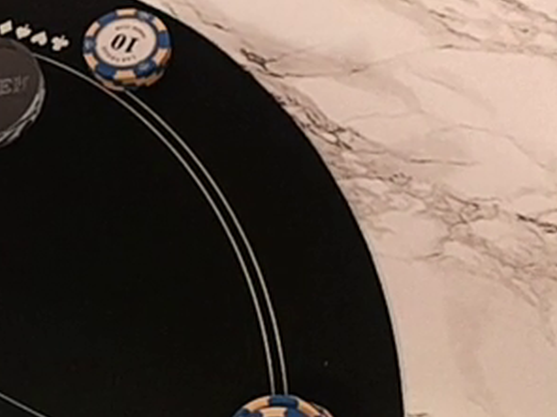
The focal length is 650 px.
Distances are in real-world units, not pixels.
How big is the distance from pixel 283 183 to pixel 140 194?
2.41 inches

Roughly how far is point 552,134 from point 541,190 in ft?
0.11

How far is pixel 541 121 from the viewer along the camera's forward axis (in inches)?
12.05

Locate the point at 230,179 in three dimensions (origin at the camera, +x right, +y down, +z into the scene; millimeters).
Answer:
(-21, -12, 278)

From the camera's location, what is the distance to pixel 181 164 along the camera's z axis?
0.914ft

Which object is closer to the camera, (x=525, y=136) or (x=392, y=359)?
(x=392, y=359)

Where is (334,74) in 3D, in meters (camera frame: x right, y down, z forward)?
(0.027, -0.064, 0.306)

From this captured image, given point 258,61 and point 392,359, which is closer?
point 392,359

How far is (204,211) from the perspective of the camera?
0.27m

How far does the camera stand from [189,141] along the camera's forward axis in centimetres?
28.3

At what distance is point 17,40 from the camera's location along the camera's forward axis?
0.30 metres

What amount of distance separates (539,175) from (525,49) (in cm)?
7.3

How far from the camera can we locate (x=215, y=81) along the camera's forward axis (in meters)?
0.30

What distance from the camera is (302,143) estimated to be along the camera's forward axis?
0.29 meters

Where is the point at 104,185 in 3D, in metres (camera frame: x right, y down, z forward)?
(-0.075, -0.010, 0.272)

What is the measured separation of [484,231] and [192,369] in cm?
14.0

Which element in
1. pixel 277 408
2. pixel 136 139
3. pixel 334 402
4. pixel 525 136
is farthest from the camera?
pixel 525 136

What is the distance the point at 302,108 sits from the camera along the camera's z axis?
29.7 centimetres

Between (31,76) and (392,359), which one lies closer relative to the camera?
(392,359)

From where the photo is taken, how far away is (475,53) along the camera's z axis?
0.32m

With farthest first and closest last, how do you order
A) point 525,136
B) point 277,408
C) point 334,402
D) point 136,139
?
1. point 525,136
2. point 136,139
3. point 334,402
4. point 277,408

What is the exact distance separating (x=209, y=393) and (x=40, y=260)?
90 millimetres
